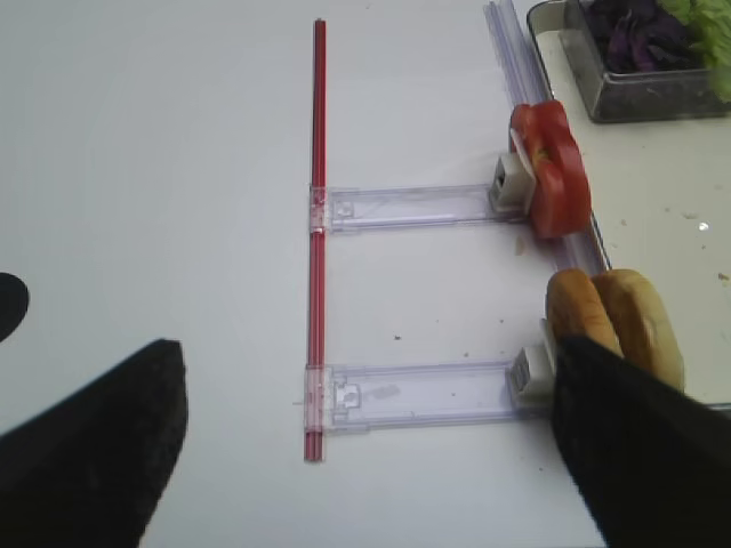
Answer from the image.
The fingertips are 21.0 cm off the tabletop.
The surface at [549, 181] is 6.0 cm above the tabletop.
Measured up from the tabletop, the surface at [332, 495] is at 0.0 cm.
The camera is 32.6 cm above the tabletop.
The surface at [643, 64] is 1.9 cm above the tabletop.
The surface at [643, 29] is 2.9 cm above the tabletop.
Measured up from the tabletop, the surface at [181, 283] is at 0.0 cm.
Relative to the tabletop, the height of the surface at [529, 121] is 6.3 cm.
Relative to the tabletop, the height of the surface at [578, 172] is 6.5 cm.
